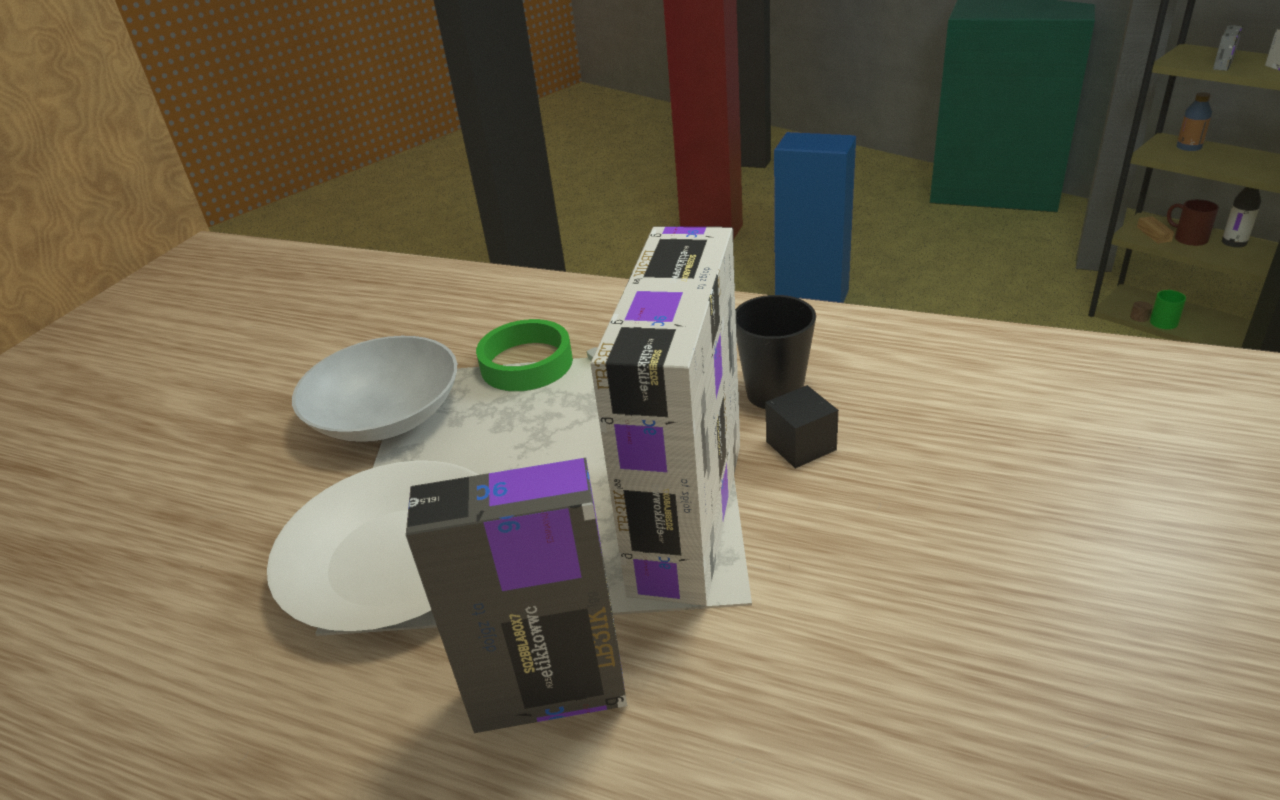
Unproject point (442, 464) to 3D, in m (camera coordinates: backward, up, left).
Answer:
(-0.742, -0.053, 0.161)

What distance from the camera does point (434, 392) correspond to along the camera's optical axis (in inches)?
33.56

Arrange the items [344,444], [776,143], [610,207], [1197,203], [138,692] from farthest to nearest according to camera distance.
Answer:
1. [776,143]
2. [610,207]
3. [1197,203]
4. [344,444]
5. [138,692]

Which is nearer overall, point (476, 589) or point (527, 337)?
point (476, 589)

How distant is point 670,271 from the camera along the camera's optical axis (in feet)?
1.97

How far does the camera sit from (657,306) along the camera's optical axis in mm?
564

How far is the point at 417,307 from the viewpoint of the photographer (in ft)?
3.31

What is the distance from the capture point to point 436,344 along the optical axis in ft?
2.84

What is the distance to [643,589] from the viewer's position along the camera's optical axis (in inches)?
24.83

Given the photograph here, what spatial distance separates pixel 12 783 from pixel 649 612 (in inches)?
16.34

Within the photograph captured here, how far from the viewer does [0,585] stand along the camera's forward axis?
2.342ft

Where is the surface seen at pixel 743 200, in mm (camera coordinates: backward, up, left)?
(-3260, 717, -372)

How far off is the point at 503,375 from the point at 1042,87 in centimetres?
251.5

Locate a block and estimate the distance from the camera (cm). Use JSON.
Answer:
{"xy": [801, 426], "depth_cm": 71.3}

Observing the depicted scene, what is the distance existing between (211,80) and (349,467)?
3116 mm

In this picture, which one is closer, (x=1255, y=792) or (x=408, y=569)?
(x=1255, y=792)

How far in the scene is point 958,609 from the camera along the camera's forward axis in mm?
608

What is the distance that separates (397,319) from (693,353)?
56.1 centimetres
